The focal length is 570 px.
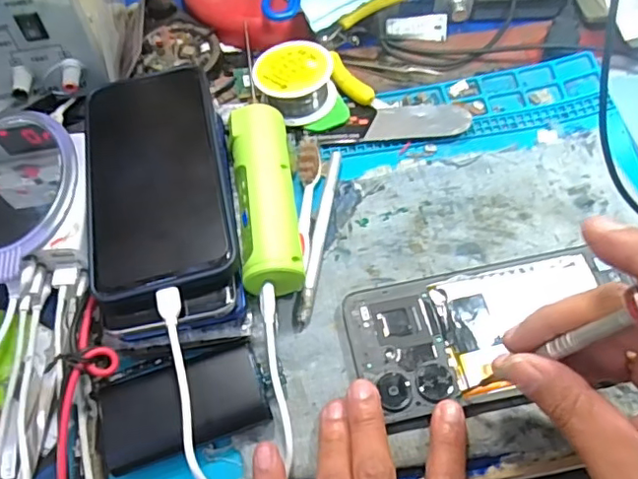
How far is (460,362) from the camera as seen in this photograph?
310mm

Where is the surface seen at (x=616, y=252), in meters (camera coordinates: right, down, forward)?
(0.103, 0.005, 0.196)

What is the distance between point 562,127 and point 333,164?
6.29 inches

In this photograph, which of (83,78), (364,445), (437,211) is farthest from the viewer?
(83,78)

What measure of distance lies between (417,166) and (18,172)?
1.092 feet

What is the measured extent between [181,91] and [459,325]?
22.6cm

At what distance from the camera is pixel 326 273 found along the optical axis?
1.149ft

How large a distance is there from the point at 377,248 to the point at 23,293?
0.210m

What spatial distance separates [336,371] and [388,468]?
0.223 feet

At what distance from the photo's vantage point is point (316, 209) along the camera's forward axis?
36.8cm

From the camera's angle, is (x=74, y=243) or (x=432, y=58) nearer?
(x=74, y=243)

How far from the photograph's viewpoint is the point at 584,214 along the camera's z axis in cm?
36.1

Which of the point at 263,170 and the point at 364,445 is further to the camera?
the point at 263,170

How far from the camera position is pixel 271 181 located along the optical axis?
335mm

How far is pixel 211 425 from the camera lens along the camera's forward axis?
11.27 inches

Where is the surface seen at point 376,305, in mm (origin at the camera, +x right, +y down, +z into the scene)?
(33, 38, 331)

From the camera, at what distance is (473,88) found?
16.28 inches

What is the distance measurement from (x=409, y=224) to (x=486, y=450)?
140 mm

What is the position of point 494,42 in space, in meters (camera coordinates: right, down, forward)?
(0.137, -0.153, 0.442)

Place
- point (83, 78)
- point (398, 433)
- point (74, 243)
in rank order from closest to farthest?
point (398, 433) < point (74, 243) < point (83, 78)

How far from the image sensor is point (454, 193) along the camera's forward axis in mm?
374

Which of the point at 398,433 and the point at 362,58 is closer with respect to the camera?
the point at 398,433

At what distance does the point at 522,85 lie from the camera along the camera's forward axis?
413 millimetres
